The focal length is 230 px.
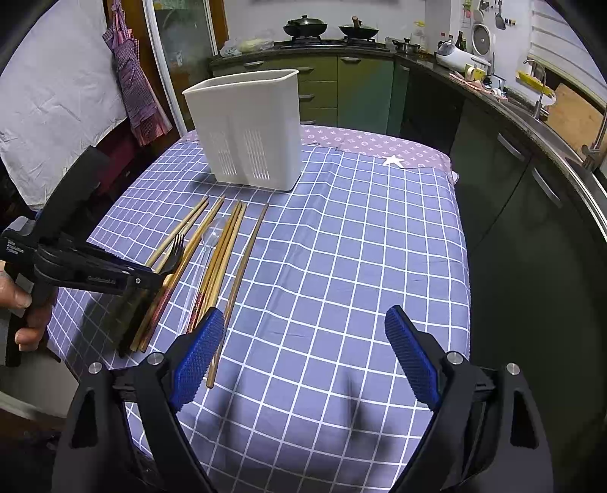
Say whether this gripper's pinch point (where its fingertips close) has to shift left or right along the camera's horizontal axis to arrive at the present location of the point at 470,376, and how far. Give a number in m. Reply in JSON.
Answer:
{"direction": "right", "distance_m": 0.057}

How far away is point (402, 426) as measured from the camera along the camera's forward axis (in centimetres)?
14.3

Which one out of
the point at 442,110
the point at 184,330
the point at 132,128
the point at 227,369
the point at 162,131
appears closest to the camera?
the point at 227,369

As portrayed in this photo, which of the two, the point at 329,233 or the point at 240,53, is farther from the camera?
the point at 240,53

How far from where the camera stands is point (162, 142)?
114.7 cm

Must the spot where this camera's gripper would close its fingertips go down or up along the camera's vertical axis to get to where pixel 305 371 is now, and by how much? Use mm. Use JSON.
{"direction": "down", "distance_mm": 67}

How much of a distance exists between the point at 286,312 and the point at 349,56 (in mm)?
1661

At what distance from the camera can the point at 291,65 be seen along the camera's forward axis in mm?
1207

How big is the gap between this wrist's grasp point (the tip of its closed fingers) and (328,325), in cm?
8.6

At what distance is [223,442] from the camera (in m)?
0.143

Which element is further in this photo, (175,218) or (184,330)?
(175,218)

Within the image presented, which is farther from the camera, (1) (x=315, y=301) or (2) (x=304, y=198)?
(2) (x=304, y=198)

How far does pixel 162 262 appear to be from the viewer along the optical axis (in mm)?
256

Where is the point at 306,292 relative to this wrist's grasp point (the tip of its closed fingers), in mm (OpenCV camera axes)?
(4, 5, 97)

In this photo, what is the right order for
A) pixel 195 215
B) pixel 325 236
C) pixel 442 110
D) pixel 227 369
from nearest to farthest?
1. pixel 227 369
2. pixel 325 236
3. pixel 195 215
4. pixel 442 110

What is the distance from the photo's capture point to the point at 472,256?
2.330 ft

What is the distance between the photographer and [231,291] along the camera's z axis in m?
0.228

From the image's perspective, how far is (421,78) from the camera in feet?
2.803

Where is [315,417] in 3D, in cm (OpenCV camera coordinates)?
(1.2, 13.8, 15.7)

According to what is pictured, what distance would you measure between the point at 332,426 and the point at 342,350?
0.229 ft

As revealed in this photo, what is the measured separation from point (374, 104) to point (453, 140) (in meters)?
0.922

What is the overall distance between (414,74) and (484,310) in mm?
1219

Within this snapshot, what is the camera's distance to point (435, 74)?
27.70 inches

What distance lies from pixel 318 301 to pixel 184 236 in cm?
19.4

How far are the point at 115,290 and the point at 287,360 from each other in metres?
0.154

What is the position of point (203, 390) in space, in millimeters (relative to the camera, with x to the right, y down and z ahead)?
(-90, 128, 172)

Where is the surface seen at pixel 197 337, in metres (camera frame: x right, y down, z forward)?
(-0.041, 0.034, 0.081)
